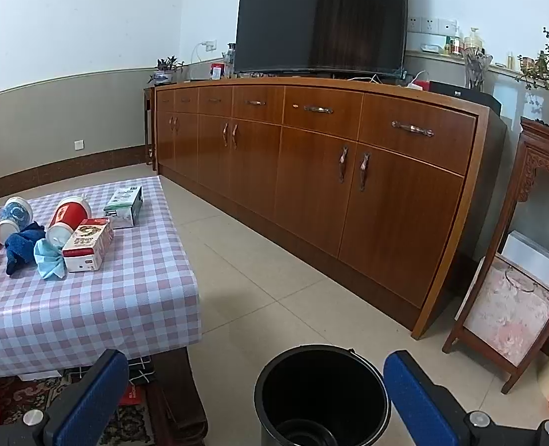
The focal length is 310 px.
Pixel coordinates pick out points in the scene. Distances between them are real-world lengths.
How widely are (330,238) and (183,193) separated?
1.225 meters

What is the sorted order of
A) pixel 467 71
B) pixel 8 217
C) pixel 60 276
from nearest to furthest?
pixel 60 276
pixel 8 217
pixel 467 71

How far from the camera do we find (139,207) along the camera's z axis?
55.4 cm

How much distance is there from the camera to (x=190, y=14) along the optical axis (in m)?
2.347

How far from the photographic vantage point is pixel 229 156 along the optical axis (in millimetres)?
1561

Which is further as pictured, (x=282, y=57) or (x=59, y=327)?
(x=282, y=57)

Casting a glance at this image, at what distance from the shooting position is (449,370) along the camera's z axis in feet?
2.522

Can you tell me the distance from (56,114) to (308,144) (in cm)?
233.3

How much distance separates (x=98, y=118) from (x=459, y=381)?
3.083 m

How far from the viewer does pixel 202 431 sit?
485 millimetres

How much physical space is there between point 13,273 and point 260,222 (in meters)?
1.200

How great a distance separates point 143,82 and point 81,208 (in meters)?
2.603

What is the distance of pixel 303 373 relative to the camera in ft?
1.833

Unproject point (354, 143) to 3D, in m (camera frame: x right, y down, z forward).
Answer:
(0.267, -0.271, 0.979)

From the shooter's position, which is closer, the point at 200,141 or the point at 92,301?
the point at 92,301

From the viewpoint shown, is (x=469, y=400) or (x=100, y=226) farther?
(x=469, y=400)

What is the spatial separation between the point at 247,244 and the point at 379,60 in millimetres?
1010

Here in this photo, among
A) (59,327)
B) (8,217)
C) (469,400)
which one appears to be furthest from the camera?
(469,400)

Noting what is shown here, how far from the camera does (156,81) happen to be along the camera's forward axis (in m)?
2.403

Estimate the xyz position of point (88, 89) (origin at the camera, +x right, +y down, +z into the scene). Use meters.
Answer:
(-1.618, -1.262, 2.180)

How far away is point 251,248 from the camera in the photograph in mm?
1374

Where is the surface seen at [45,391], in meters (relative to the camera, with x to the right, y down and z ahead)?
(-0.514, 0.360, 0.462)

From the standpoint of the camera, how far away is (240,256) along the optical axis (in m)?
1.304
